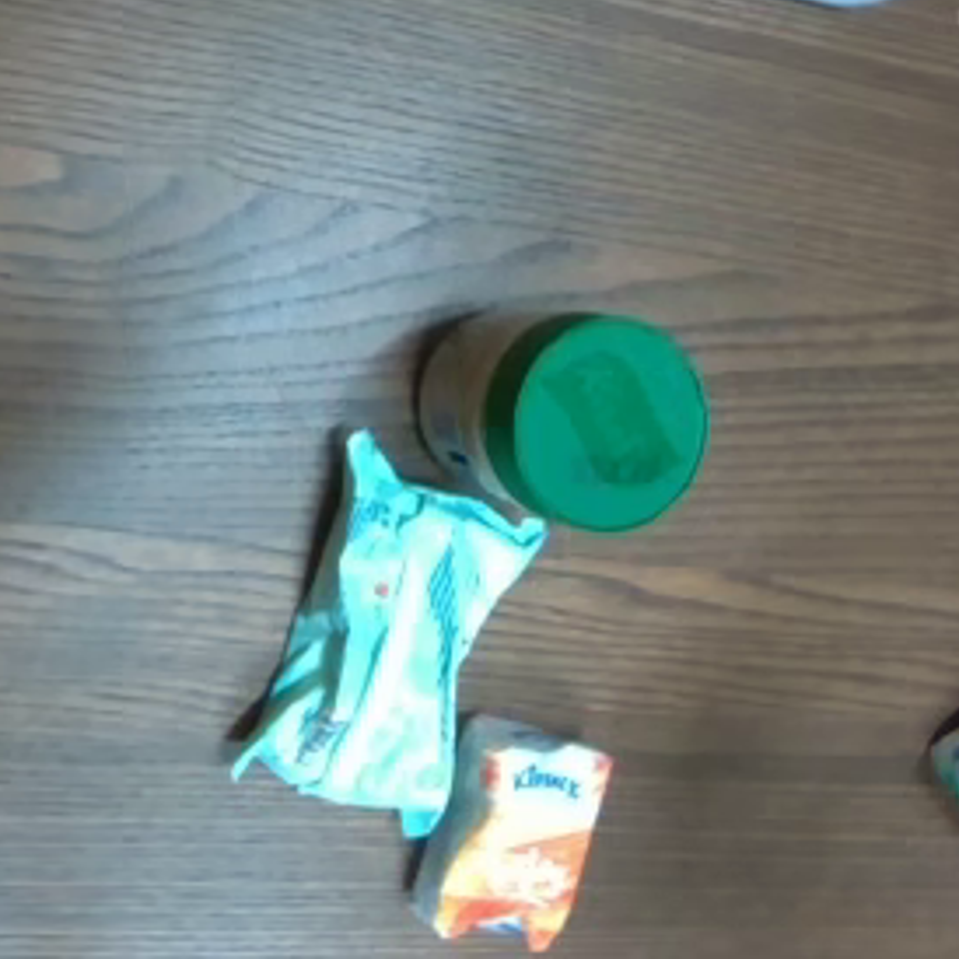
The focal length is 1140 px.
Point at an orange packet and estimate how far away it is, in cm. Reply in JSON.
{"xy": [505, 855], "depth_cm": 39.2}
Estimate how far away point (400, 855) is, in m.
0.416
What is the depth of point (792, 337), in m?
0.456
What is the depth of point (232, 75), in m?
0.390
